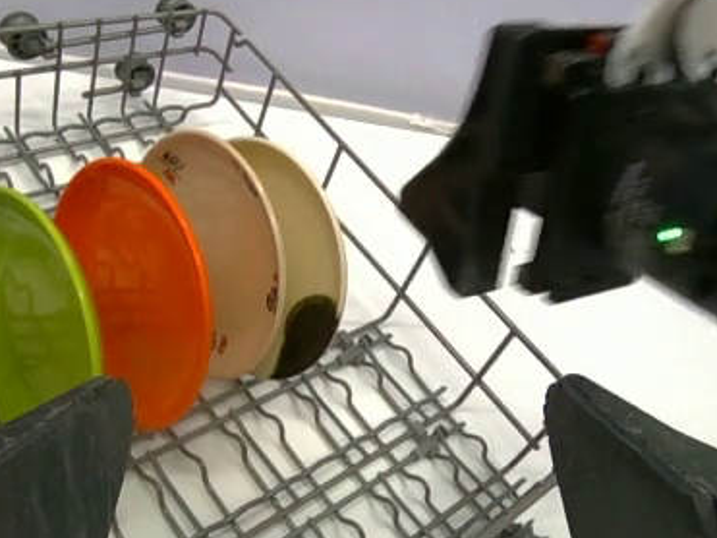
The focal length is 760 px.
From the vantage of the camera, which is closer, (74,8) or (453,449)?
(453,449)

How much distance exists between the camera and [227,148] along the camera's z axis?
41.8 cm

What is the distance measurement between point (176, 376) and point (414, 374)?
0.661ft

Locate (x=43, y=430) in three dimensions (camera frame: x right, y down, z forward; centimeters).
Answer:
(-4.7, 2.4, 11.1)

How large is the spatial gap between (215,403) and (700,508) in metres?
0.415

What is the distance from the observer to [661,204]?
233 millimetres

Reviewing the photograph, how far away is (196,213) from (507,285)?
0.965ft

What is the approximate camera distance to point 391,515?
46.2 cm

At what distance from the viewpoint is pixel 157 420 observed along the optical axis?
40.1 cm

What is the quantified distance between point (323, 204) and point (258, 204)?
0.118 feet

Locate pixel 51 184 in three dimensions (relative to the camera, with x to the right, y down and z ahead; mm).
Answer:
(-219, -59, 543)

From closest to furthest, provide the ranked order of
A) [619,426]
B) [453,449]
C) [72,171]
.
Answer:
[619,426], [453,449], [72,171]

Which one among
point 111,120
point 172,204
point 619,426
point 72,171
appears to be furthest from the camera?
point 111,120

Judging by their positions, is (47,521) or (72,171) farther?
(72,171)

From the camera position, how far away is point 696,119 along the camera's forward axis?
0.807 feet

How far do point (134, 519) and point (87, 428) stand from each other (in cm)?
31.3

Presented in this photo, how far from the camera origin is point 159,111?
63.1 cm

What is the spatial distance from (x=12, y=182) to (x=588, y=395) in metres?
0.505

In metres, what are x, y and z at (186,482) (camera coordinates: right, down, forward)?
(-0.100, 0.124, 0.433)

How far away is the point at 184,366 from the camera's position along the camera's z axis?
15.31 inches

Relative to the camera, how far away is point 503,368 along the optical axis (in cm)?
57.6

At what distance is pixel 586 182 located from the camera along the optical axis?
0.833 feet

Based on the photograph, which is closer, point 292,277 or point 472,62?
point 292,277
